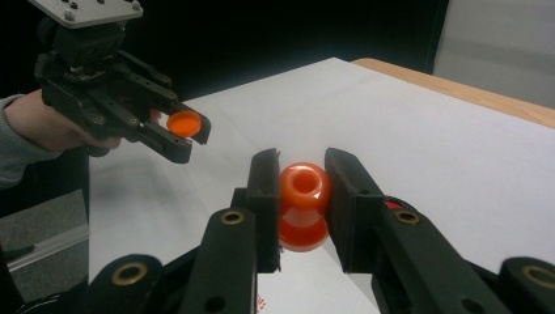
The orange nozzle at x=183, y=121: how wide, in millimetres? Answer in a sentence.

The orange nozzle at x=183, y=121 is roughly 26 millimeters across.

